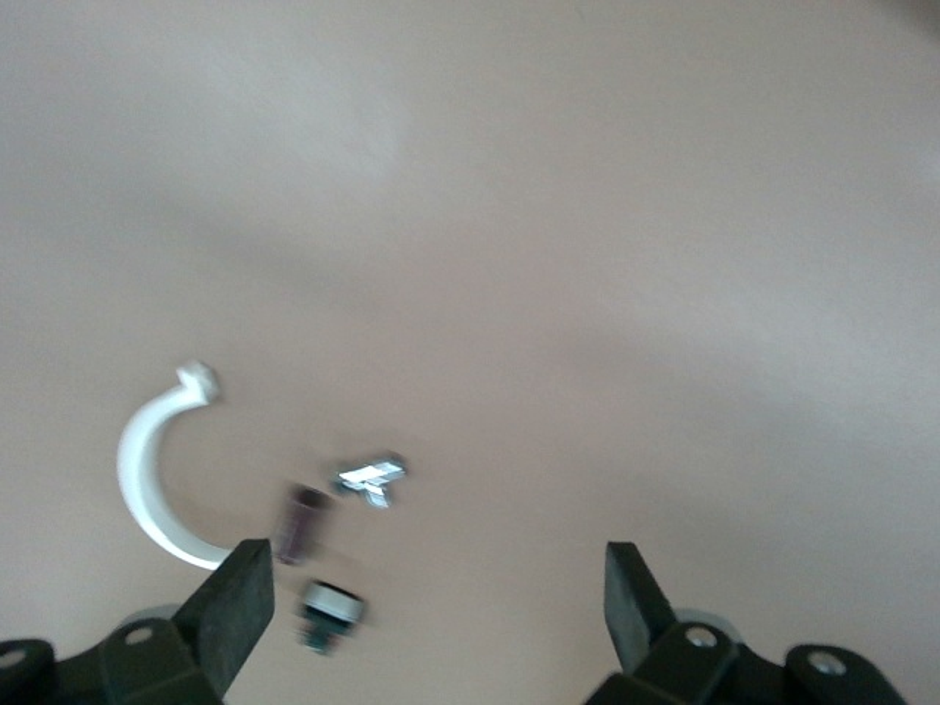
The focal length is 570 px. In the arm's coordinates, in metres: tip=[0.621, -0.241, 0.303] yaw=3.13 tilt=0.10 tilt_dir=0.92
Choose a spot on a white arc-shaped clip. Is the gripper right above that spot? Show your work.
White arc-shaped clip: pixel (149, 478)
Where the gripper would land: (485, 371)
Offset right in the picture ≈ -0.299 m
Offset up in the picture ≈ -0.093 m
Picture right, in the arm's axes = (cos(yaw), sin(yaw)) = (cos(3.13), sin(3.13)) = (-1.000, 0.012)
Picture up, in the arm's axes = (-sin(yaw), cos(yaw)) = (-0.012, -1.000)
Move = offset right × picture right + offset up × picture up = -0.299 × (-1.000, 0.012) + (-0.093) × (-0.012, -1.000) = (0.300, 0.089) m
Goal = tip + move = (0.621, -0.241) + (0.300, 0.089) = (0.921, -0.152) m
Length of the move = √(0.300² + 0.089²) = 0.313 m
Lined up (within 0.02 m)? 0.313 ≥ 0.02, so no
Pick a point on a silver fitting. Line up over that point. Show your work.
Silver fitting: pixel (370, 478)
Where the gripper would land: (485, 371)
Offset right in the picture ≈ -0.096 m
Offset up in the picture ≈ -0.087 m
Picture right, in the arm's axes = (cos(yaw), sin(yaw)) = (cos(3.13), sin(3.13)) = (-1.000, 0.012)
Picture up, in the arm's axes = (-sin(yaw), cos(yaw)) = (-0.012, -1.000)
Move = offset right × picture right + offset up × picture up = -0.096 × (-1.000, 0.012) + (-0.087) × (-0.012, -1.000) = (0.097, 0.086) m
Goal = tip + move = (0.621, -0.241) + (0.097, 0.086) = (0.718, -0.155) m
Length of the move = √(0.097² + 0.086²) = 0.130 m
Lined up before the move (within 0.02 m)? 0.130 ≥ 0.02, so no
